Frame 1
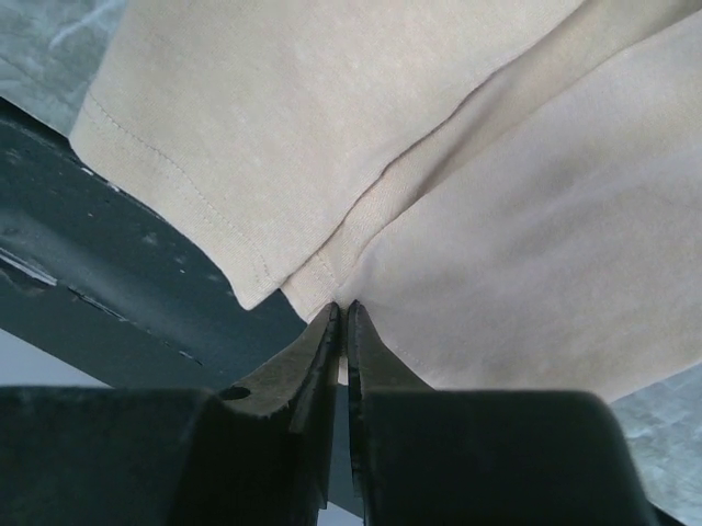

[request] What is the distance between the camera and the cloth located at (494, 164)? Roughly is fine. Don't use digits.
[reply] Five inches.
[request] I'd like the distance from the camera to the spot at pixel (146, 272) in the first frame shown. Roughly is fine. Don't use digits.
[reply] Seven inches.
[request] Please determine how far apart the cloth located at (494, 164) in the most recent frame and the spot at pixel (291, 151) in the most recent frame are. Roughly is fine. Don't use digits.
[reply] Three inches.
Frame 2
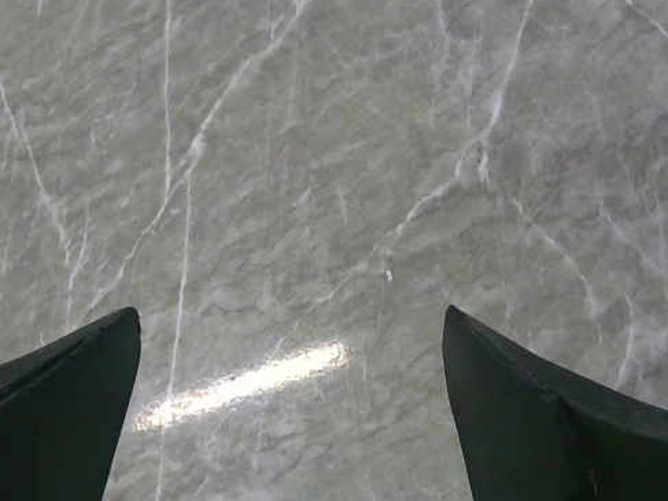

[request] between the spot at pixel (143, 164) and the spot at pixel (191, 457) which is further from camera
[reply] The spot at pixel (143, 164).
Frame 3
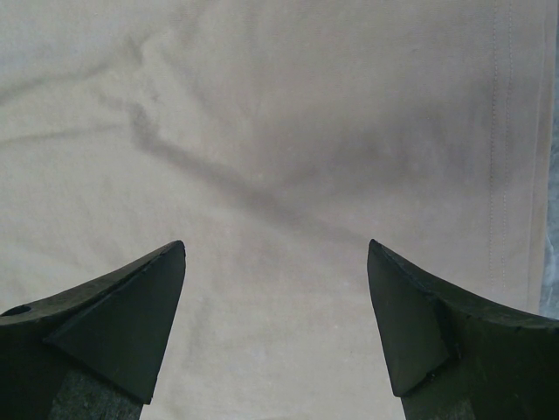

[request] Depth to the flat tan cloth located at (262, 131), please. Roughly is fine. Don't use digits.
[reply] Seven inches.
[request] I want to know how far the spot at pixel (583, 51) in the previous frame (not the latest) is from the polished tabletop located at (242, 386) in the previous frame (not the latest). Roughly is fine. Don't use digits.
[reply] Twelve inches.
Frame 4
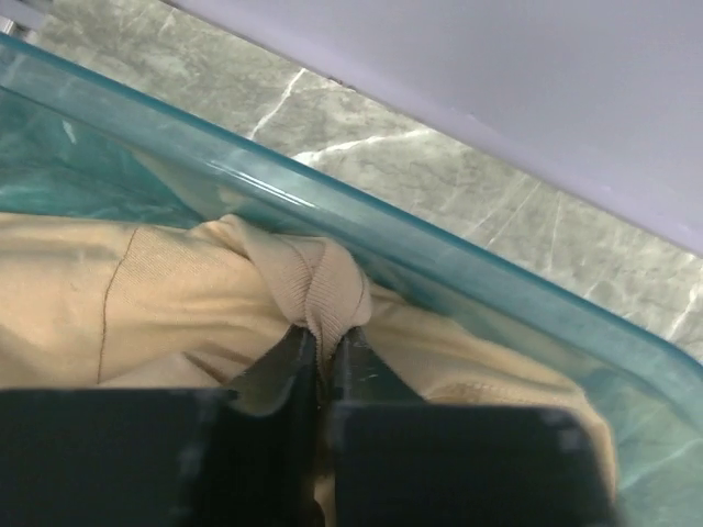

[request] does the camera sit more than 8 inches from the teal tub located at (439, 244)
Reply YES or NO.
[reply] NO.
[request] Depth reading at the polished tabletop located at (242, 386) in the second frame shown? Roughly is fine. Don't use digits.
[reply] Fourteen inches.
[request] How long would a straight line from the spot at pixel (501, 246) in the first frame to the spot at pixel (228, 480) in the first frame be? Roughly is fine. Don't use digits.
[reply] Five inches.
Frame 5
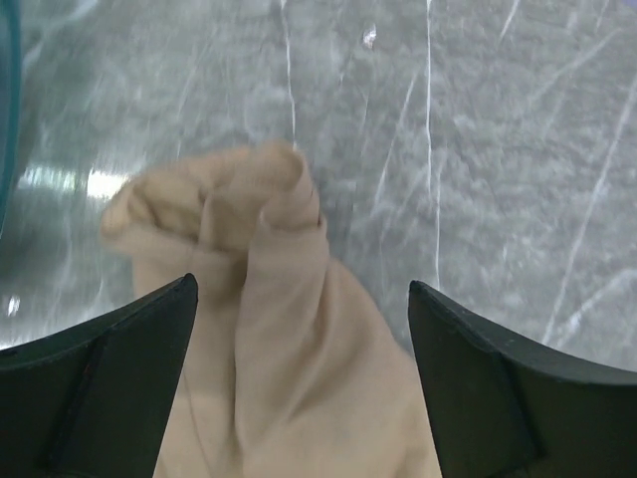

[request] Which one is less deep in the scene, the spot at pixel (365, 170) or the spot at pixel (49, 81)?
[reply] The spot at pixel (49, 81).
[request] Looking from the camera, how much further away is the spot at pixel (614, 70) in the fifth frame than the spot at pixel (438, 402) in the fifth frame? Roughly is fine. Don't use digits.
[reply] Eight inches.
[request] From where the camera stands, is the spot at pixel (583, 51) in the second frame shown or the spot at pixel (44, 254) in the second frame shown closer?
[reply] The spot at pixel (583, 51) in the second frame shown.
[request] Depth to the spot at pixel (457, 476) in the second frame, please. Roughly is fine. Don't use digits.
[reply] Twelve inches.
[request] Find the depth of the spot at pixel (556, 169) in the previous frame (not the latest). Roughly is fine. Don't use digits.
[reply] Eight inches.
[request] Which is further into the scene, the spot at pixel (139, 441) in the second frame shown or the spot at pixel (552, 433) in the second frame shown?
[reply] The spot at pixel (139, 441) in the second frame shown.
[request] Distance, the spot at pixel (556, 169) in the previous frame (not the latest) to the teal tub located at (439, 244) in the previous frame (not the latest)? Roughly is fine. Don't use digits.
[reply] Five inches.
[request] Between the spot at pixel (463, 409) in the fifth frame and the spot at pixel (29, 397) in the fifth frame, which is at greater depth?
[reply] The spot at pixel (463, 409) in the fifth frame.
